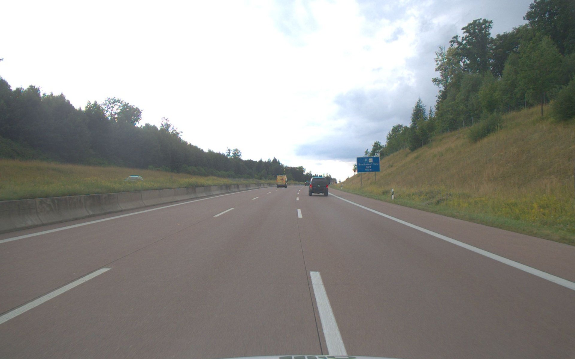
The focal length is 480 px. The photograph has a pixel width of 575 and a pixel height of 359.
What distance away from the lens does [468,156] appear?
48.7m

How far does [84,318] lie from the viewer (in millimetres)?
5231

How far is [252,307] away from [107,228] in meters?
10.2

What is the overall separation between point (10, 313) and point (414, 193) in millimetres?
37873

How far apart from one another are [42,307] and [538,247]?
409 inches

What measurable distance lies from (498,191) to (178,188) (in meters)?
20.6

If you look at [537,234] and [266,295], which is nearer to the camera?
[266,295]

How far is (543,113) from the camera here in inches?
1776

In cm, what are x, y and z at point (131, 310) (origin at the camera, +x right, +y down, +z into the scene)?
(-186, 148, 559)

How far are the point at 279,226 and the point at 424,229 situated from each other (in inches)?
184

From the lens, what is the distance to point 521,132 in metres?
43.9

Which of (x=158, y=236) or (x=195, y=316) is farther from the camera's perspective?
(x=158, y=236)

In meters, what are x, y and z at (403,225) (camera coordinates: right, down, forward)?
(3.88, 1.62, 16.89)

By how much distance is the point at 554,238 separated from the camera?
1320cm

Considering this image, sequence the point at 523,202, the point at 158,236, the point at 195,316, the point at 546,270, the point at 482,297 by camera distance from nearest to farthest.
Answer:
the point at 195,316
the point at 482,297
the point at 546,270
the point at 158,236
the point at 523,202

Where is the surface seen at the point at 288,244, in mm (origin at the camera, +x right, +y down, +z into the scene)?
(-88, 1532, 11410)

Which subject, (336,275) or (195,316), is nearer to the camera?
(195,316)

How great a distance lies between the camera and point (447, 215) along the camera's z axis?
72.6 feet

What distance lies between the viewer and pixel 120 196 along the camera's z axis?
22382mm

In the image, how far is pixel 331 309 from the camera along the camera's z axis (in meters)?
5.75

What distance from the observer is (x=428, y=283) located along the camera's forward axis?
23.9ft

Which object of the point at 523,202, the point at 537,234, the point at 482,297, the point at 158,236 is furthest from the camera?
the point at 523,202

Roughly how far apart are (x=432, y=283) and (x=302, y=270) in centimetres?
212
